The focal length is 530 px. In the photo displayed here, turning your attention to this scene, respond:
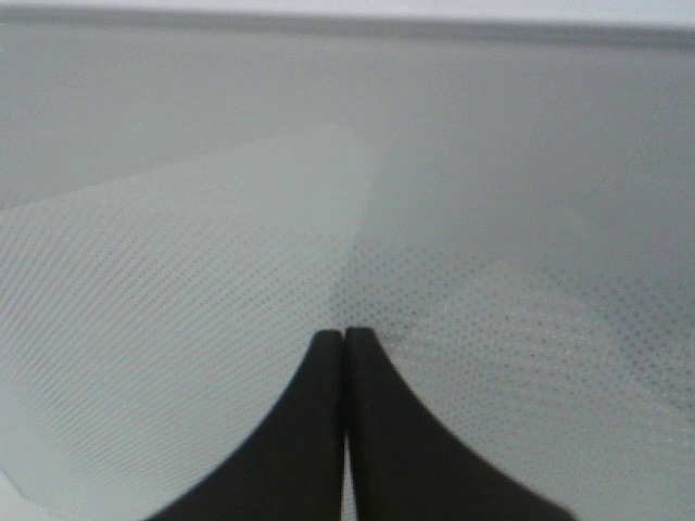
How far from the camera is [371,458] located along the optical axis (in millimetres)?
72

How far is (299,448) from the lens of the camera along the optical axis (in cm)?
7.4

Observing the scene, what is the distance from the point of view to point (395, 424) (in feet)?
0.26

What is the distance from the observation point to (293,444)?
7.5cm

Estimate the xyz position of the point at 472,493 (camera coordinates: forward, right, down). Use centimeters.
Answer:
(6.2, 1.5, 2.9)

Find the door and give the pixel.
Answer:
(217,271)

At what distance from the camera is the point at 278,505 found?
61 millimetres

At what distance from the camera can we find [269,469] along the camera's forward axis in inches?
2.72

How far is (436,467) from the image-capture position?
6.8 cm

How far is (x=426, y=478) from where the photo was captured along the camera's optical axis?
0.07m

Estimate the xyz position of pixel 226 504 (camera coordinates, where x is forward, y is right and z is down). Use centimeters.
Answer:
(6.1, -1.3, 3.0)
